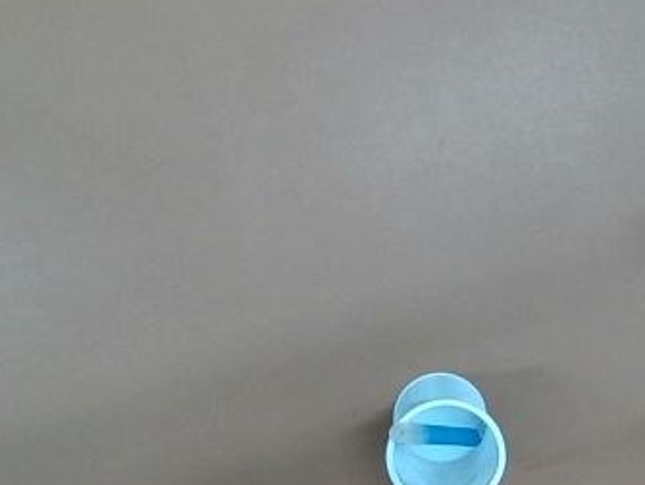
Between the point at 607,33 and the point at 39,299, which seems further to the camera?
the point at 39,299

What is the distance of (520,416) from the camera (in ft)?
2.090

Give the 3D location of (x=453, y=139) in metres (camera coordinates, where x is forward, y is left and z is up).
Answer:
(0.634, -0.112, 0.087)

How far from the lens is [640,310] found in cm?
62.0

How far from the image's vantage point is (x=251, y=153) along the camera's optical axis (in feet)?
2.151

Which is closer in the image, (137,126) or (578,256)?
(578,256)

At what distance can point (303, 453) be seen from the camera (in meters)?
0.662

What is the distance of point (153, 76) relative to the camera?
0.663 metres

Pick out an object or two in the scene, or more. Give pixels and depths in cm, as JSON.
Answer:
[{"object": "blue marker", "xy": [445, 433], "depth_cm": 61.9}]

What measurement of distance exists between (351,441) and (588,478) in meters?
0.215

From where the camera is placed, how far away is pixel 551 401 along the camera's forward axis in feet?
2.077

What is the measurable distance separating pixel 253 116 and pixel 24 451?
36.5 cm

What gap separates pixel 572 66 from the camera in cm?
61.8

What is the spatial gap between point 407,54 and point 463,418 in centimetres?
31.2

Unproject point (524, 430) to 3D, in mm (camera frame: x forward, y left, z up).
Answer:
(637, -179, -167)

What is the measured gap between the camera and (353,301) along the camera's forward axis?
65.1 cm

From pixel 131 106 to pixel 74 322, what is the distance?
0.640 feet
